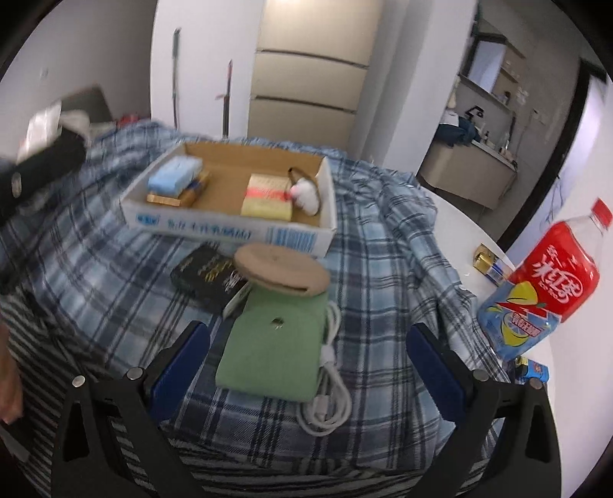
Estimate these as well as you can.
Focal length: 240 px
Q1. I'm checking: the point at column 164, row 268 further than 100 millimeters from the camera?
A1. Yep.

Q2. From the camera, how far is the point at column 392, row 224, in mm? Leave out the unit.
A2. 298

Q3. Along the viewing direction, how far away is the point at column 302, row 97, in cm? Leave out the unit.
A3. 93.0

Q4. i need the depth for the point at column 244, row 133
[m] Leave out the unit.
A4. 1.511

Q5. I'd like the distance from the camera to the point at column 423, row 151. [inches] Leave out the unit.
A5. 45.8

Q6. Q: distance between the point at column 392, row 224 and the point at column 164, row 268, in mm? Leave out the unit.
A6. 277

